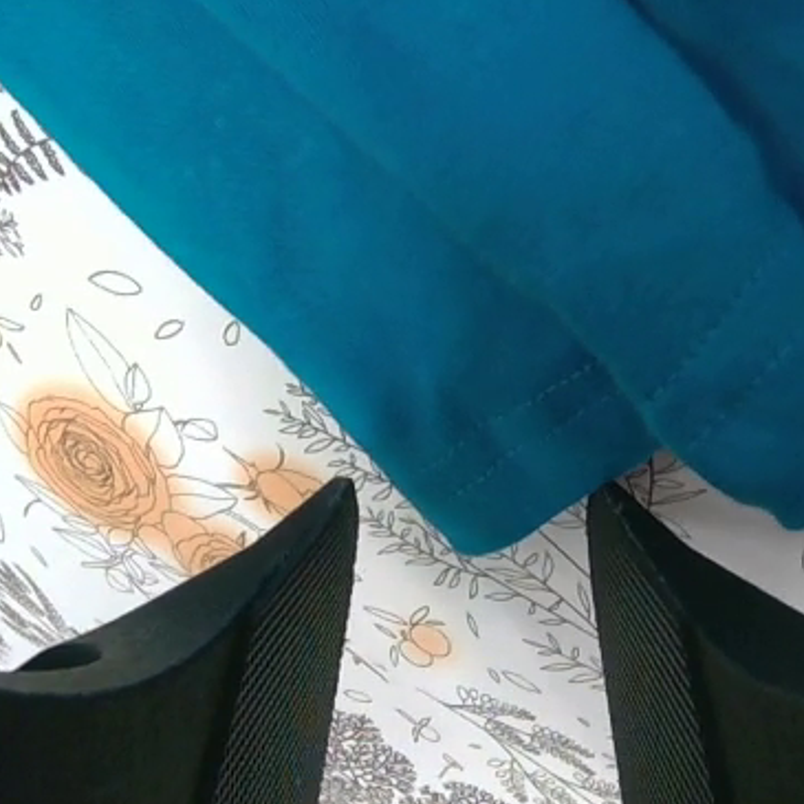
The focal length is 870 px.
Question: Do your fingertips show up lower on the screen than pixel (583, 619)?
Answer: nope

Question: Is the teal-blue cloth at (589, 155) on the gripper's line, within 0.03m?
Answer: nope

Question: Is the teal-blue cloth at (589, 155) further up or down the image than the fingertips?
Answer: up

